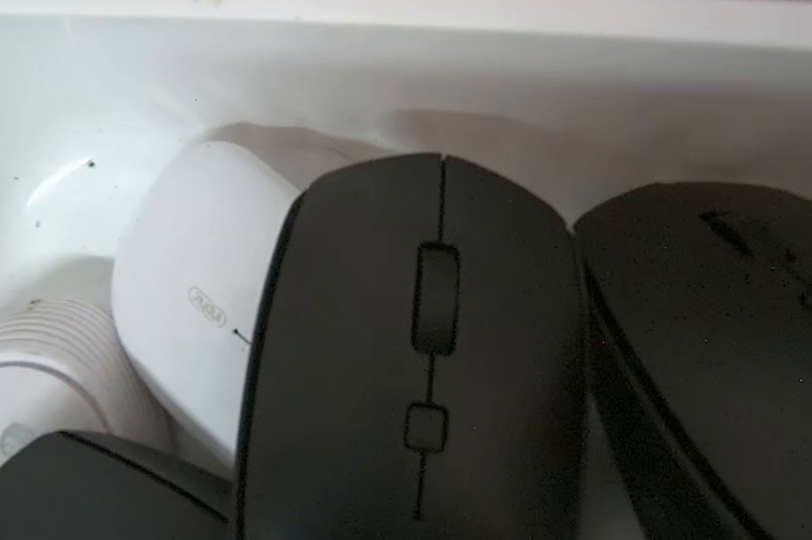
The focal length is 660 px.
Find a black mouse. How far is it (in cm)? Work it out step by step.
Pixel: (409, 451)
Opposite edges: (239, 438), (580, 460)
Apparent span = √((580 − 239)² + (460 − 438)²) = 342 px
True span ≈ 5.5 cm
Depth = focal length × true span / apparent span = 660 × 5.5 / 342 = 10.6 cm
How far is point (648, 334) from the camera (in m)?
0.102
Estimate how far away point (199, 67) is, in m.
0.141
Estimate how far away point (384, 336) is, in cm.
10.5
